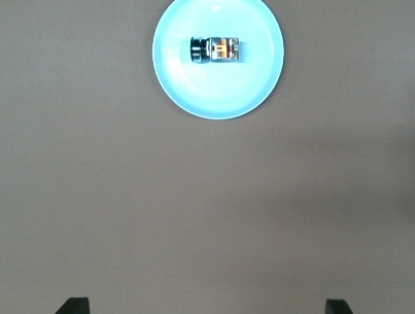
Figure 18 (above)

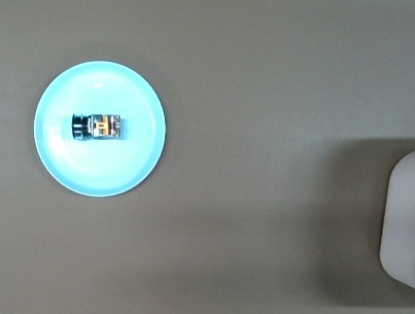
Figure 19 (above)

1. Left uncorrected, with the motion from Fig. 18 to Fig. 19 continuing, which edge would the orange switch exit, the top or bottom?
bottom
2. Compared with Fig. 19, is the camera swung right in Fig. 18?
no
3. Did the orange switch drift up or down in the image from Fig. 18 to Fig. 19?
down
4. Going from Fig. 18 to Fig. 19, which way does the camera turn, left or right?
right
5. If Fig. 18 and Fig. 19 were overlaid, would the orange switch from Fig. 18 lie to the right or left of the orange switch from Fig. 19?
right
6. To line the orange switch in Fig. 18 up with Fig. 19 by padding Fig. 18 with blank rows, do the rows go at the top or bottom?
top
